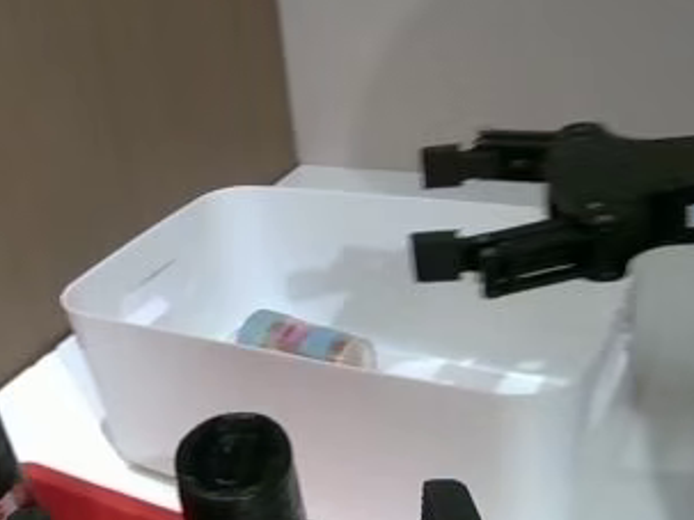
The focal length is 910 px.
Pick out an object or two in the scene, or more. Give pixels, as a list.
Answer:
- blue-grey lid (303,340)

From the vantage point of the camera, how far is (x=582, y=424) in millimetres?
442

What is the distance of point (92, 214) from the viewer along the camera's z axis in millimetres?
719

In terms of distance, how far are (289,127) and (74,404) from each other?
1.549 feet

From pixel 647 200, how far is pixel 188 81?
1.822ft

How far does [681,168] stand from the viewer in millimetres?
355

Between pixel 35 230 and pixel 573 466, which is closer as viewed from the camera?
pixel 573 466

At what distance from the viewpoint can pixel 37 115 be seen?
0.65 metres

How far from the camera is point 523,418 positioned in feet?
1.33

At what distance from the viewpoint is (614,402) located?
0.59 metres

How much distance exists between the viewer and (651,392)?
0.60m

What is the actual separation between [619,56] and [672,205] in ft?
1.72

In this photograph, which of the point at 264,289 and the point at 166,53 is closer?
the point at 264,289

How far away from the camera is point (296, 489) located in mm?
295

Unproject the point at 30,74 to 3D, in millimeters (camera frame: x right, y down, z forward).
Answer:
(-233, -137, 636)

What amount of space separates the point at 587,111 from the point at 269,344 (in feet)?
1.40

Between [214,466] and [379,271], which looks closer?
[214,466]

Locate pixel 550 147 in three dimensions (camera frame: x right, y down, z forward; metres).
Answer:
(0.083, -0.047, 0.390)
